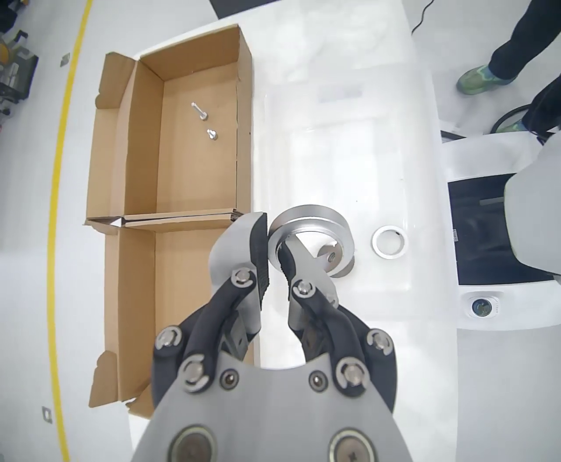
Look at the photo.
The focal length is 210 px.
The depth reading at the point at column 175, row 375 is 2.5 inches.
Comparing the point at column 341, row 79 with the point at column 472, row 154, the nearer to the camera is the point at column 341, row 79.
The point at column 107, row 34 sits 60.2 inches from the camera.
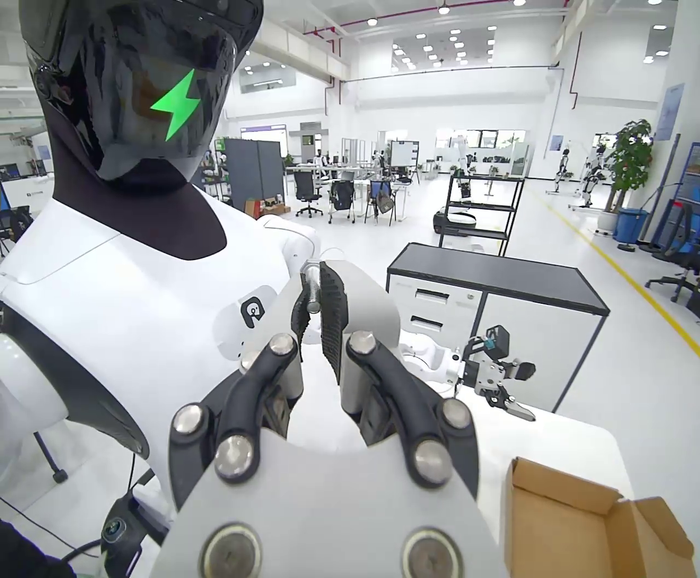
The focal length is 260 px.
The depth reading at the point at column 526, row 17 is 195.0 inches.
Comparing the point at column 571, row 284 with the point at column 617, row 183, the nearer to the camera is the point at column 571, row 284.
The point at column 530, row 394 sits 39.8 inches from the camera.
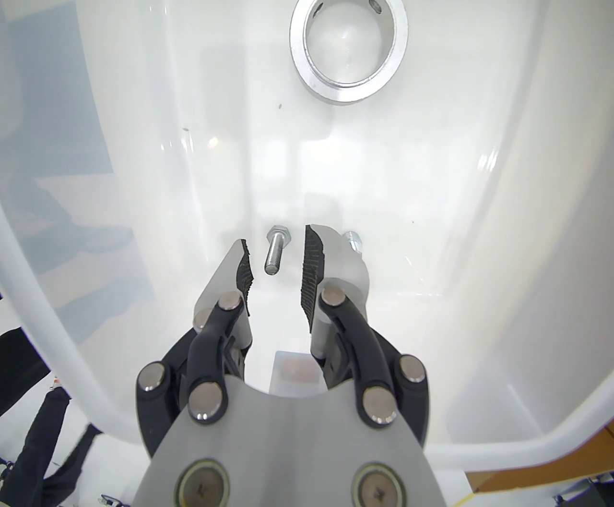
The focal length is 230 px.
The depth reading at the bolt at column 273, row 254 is 5.4 inches.
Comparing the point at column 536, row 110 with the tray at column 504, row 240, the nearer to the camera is the point at column 536, row 110.
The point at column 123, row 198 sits 5.8 inches from the camera.
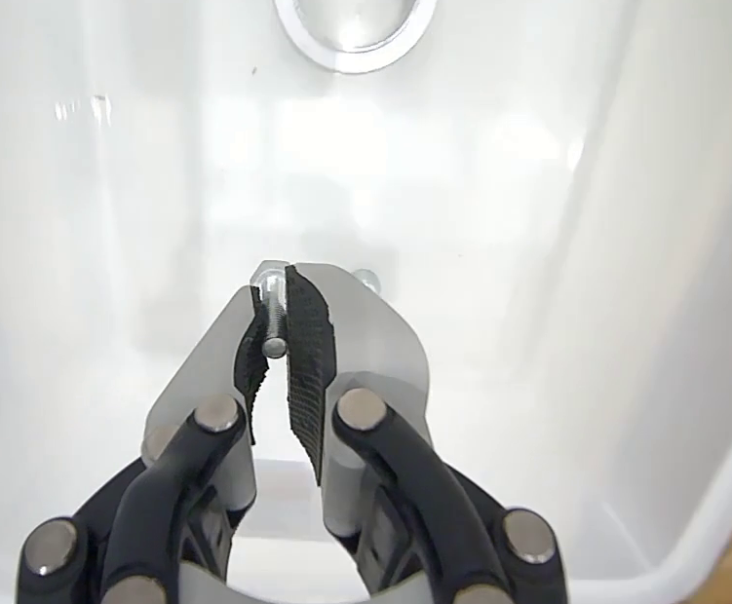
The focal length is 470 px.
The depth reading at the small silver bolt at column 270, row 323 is 4.8 inches.
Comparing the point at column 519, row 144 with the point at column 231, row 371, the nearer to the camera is the point at column 231, row 371.
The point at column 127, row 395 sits 7.9 inches from the camera.
